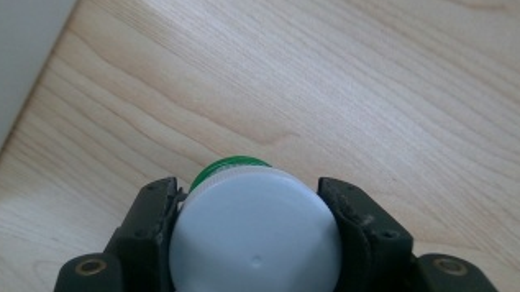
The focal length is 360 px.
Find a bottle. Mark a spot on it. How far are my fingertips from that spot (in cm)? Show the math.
Where the fingertips would meet: at (247, 214), depth ~ 11.2 cm
Bottle: at (253, 253), depth ~ 8.4 cm
Forward = object depth - fingertip depth = 8.4 - 11.2 = -2.8 cm
Right of the fingertips ~ -0.1 cm
Down from the fingertips ~ 0.7 cm
Straight-line distance = sqrt(forward**2 + right**2 + down**2) = sqrt((-2.8)**2 + (-0.1)**2 + 0.7**2) = 2.9 cm
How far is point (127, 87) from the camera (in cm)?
16.9
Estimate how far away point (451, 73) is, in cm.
16.3
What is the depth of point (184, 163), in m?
0.174
